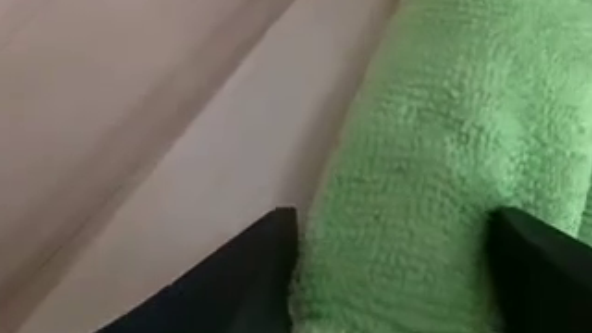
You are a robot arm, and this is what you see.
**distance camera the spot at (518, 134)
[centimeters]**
Approximately 11.1 centimeters

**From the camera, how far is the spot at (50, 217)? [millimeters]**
Approximately 89 millimeters

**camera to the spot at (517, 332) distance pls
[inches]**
Approximately 3.7 inches

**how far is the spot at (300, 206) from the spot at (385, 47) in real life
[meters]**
Approximately 0.036 meters

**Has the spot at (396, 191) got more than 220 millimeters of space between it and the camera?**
No

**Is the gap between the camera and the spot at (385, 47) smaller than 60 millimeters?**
No

